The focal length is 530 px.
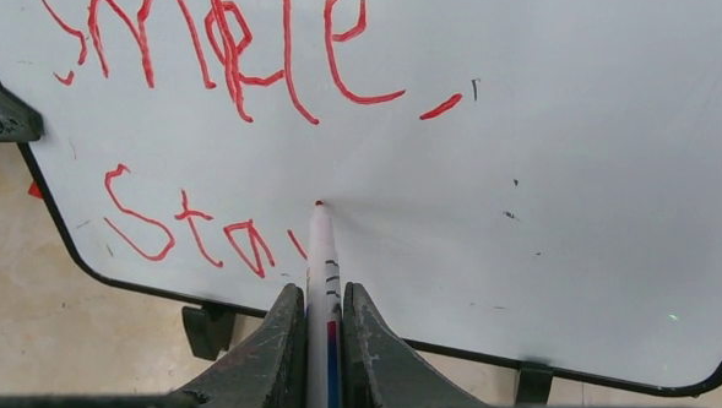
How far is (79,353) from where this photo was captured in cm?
29.0

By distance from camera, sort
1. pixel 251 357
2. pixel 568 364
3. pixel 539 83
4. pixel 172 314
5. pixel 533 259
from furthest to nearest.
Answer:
pixel 172 314
pixel 568 364
pixel 533 259
pixel 539 83
pixel 251 357

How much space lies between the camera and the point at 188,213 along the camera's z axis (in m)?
0.228

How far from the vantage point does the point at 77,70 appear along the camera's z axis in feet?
0.645

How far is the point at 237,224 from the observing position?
22.4 centimetres

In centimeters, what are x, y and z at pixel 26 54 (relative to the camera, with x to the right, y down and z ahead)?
(-12.8, -5.7, 19.9)

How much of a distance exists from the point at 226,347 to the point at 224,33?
16.7 centimetres

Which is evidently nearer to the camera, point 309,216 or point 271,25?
point 271,25

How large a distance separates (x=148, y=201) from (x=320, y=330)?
0.150 m

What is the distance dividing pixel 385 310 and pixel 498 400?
75mm

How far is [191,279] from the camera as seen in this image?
255 millimetres

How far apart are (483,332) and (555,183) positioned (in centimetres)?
7.9

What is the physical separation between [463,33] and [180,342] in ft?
0.723

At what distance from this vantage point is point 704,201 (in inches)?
6.52

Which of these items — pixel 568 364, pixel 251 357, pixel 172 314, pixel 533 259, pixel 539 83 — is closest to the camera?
pixel 251 357

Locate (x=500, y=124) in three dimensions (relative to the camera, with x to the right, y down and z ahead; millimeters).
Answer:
(43, -25, 168)

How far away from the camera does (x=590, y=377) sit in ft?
0.729

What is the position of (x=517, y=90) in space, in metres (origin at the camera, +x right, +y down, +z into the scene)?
(0.046, -0.034, 0.160)

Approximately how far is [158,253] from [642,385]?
221 millimetres

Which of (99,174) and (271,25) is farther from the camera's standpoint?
(99,174)

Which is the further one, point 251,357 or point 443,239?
point 443,239

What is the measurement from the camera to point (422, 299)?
0.221m

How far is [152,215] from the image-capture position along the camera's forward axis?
23.4 centimetres
